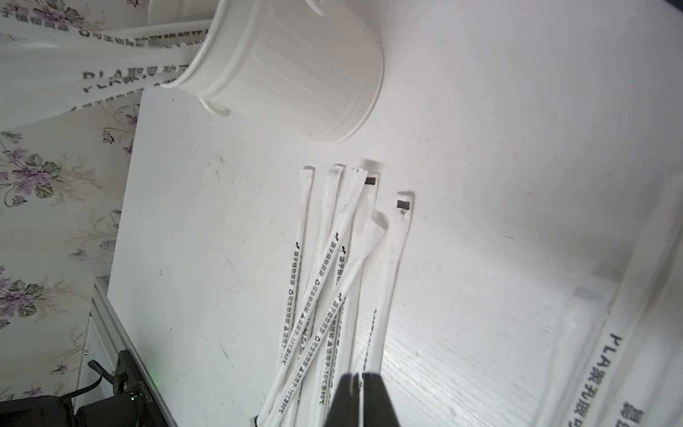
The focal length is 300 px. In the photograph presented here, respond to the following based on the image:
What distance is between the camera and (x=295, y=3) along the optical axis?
0.15 metres

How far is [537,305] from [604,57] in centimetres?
11.4

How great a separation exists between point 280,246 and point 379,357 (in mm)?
125

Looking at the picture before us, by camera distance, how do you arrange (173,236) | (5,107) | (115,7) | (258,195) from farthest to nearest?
(115,7) > (173,236) > (258,195) > (5,107)

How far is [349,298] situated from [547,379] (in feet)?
0.39

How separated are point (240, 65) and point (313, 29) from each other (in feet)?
0.14

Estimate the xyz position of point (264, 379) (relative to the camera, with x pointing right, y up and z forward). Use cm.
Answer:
(-6.9, -14.2, 27.3)

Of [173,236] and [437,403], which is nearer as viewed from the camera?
[437,403]

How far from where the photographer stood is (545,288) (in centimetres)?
14.3

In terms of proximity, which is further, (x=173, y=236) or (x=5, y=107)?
(x=173, y=236)

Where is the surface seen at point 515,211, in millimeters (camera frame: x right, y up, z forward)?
(92, 1, 153)

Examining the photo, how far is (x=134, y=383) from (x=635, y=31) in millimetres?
607

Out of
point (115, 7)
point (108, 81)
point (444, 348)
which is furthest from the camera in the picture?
point (115, 7)

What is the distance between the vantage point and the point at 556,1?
149 mm

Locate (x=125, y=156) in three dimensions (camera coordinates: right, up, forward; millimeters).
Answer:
(-417, 102, 599)

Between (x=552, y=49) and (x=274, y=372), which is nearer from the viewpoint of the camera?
(x=552, y=49)

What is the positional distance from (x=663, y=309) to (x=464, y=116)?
4.80 inches

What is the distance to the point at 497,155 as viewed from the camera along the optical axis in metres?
0.16

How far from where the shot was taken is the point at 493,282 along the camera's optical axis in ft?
0.52

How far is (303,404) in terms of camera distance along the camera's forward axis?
0.785 feet

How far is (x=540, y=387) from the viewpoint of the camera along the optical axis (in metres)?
0.14

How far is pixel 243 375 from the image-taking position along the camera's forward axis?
293mm

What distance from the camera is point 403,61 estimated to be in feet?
0.67
